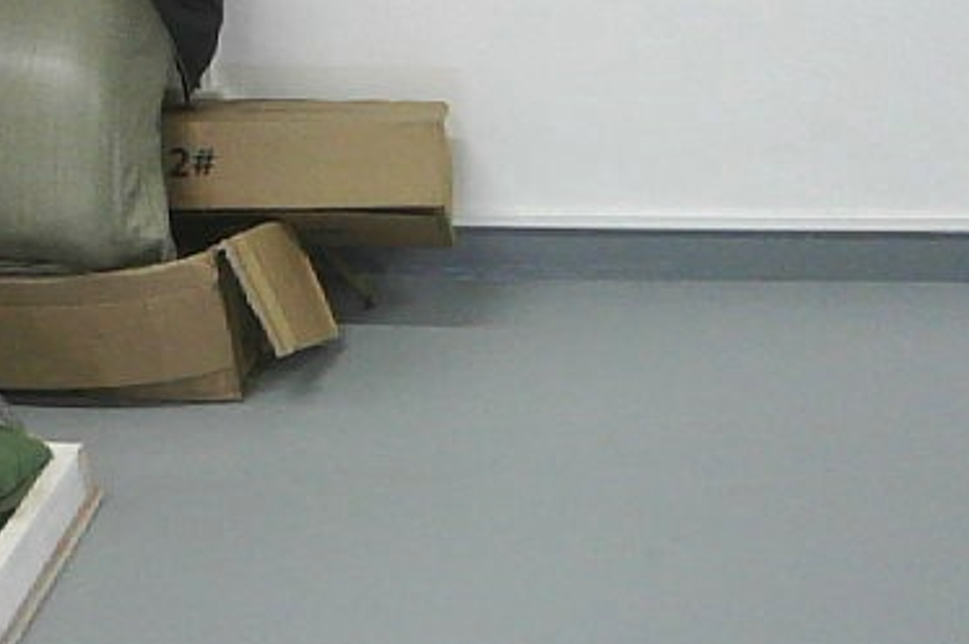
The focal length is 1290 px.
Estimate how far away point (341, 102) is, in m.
2.352
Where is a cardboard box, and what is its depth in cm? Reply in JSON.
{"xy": [354, 172], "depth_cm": 218.6}
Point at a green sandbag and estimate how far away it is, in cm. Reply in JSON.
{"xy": [48, 63], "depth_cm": 192.5}
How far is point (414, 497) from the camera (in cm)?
187.7
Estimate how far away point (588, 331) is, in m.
2.351
